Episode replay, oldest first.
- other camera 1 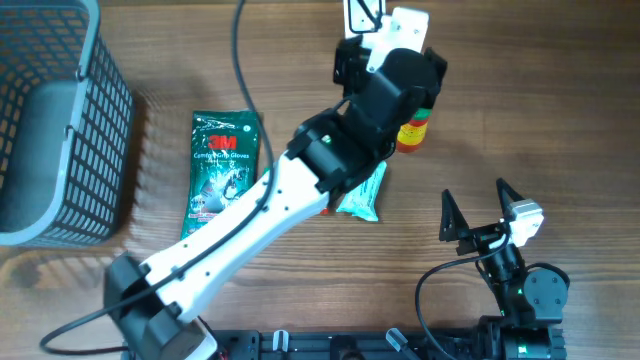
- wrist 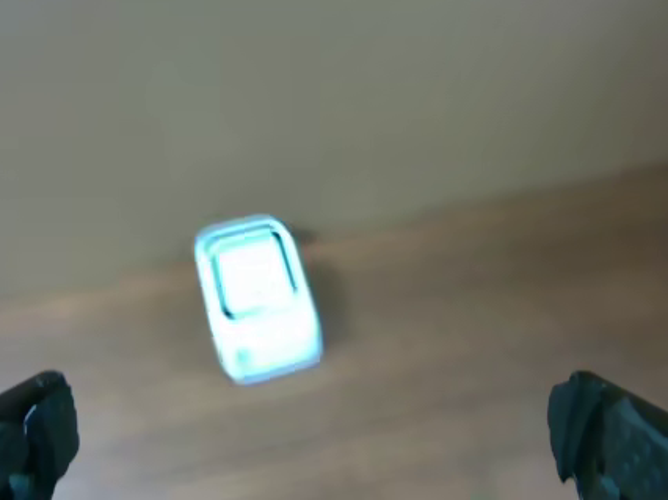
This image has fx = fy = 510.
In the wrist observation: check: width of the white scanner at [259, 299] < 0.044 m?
no
